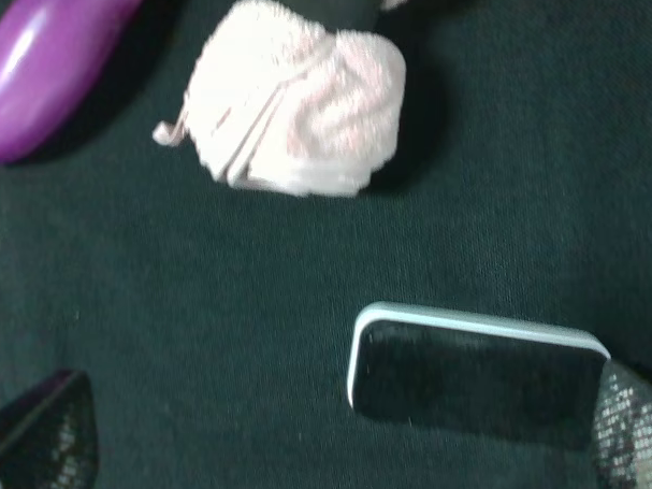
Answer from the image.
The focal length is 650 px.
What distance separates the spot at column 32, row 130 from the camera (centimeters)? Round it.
33 cm
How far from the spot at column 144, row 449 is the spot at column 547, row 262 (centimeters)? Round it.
24 cm
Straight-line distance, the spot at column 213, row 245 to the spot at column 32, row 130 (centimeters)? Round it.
11 cm
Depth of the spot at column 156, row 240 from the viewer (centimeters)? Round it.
36 cm
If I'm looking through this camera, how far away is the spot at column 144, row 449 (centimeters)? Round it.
37 cm
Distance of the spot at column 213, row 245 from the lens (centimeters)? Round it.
36 cm
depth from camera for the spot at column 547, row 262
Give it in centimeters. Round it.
35 cm
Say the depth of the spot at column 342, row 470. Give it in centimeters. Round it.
37 cm
